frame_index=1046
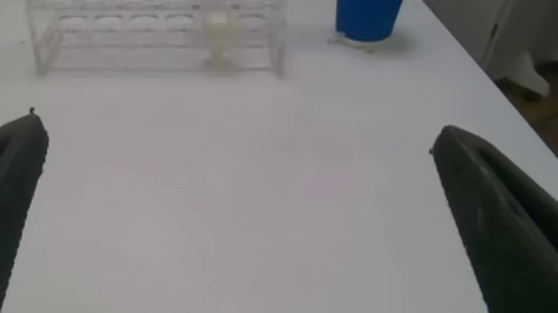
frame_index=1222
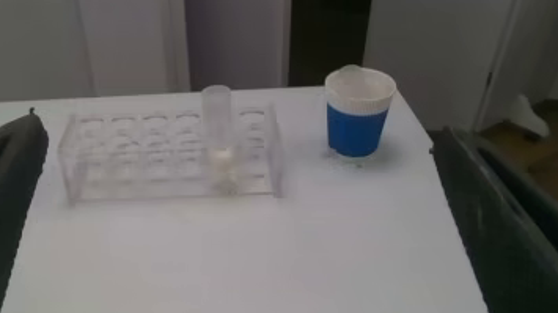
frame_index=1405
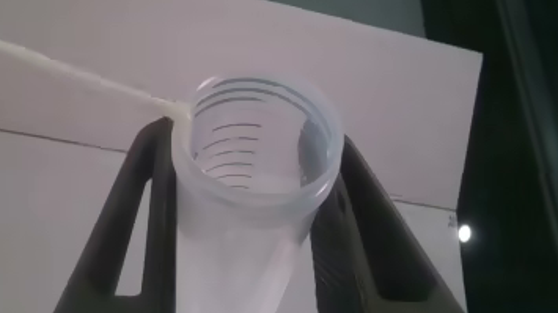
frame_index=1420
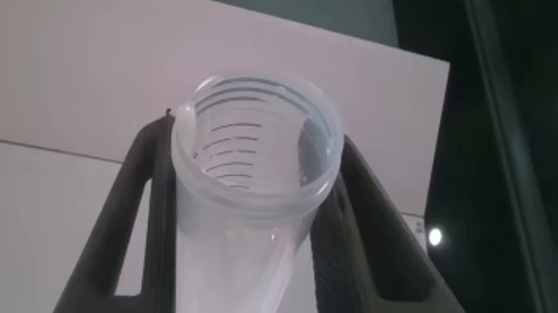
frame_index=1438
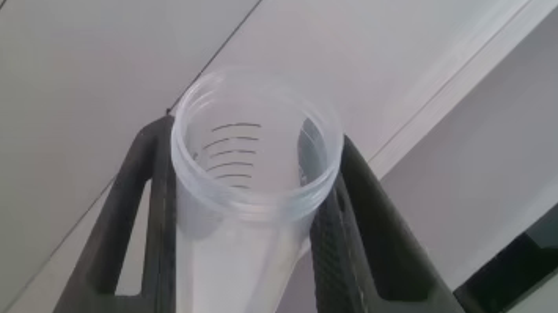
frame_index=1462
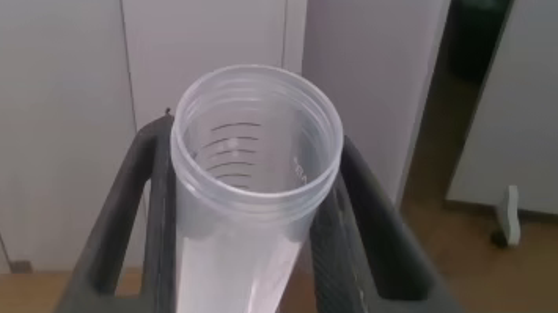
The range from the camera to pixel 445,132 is 194.3 cm.
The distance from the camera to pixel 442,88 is 219.7 cm.
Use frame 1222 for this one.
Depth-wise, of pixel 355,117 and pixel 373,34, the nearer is pixel 355,117.
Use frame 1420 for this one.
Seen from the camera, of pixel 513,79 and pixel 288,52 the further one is pixel 513,79.
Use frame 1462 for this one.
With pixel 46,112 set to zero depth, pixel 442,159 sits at 75.7 cm.
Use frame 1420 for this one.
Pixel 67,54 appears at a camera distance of 103.8 cm.
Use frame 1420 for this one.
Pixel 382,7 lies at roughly 456.9 cm from the camera.
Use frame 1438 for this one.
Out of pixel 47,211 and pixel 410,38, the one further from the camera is pixel 47,211.
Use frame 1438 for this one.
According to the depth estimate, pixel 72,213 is 105.4 cm from the camera.
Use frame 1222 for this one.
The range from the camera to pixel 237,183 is 57.1 cm.
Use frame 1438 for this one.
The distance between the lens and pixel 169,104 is 100.1 cm.
